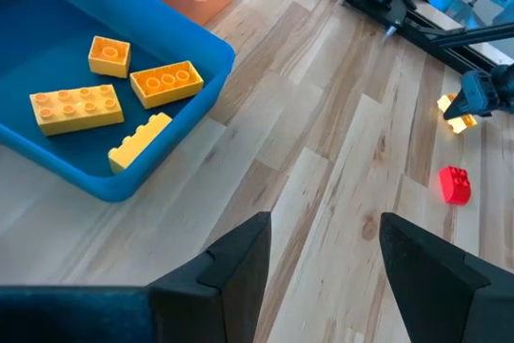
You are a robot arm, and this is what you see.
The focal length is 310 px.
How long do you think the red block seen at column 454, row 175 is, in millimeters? 51 millimeters
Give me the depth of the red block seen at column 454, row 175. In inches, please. 16.3 inches
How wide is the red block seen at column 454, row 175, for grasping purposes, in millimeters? 36 millimeters
